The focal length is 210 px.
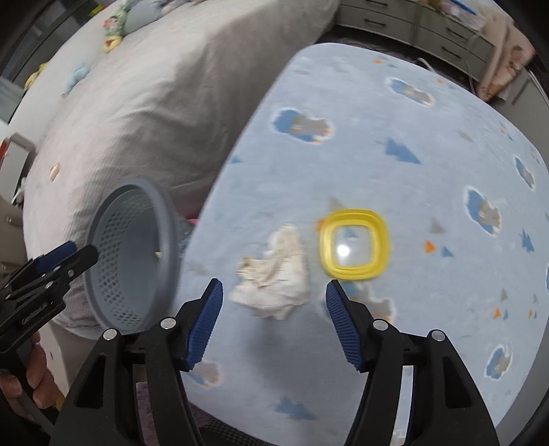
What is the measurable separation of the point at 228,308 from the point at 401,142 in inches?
12.17

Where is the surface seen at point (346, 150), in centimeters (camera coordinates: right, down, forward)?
(9.1, -10.0, 24.3)

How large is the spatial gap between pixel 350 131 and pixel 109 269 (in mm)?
514

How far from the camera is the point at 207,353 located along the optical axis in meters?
0.220

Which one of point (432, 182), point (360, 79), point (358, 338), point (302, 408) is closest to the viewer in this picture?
point (358, 338)

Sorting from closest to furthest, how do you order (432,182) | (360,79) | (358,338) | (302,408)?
(358,338), (302,408), (432,182), (360,79)

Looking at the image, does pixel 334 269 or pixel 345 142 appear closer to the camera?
pixel 334 269

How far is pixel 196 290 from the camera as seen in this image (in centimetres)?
24.0

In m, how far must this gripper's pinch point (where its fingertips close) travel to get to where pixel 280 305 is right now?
0.067

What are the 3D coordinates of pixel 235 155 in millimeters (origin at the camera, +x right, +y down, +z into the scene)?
(-53, -100, 271)

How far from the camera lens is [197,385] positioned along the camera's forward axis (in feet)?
0.690

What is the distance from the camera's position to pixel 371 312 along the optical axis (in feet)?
0.648

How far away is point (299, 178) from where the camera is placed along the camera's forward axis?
24.6 cm

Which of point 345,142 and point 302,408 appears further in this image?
point 345,142

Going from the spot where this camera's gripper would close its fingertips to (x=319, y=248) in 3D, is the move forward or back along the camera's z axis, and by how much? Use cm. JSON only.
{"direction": "forward", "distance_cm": 9.5}

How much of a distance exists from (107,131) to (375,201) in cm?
48.1

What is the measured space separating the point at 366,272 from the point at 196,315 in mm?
181

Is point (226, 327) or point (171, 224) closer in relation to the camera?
point (226, 327)

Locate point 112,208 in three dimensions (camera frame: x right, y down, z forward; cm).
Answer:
(-31.9, -4.1, 32.2)

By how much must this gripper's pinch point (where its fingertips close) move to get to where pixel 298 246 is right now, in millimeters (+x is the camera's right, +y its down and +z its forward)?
(22, -20, 74)

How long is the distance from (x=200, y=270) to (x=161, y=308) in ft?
0.244

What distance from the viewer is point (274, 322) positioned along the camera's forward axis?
215 mm

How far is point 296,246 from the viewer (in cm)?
20.3

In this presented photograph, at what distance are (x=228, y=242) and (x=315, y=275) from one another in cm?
10.8

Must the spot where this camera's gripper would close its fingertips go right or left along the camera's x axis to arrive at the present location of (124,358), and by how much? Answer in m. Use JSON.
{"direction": "left", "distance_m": 0.059}

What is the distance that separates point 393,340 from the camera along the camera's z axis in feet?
0.202

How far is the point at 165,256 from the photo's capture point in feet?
0.771
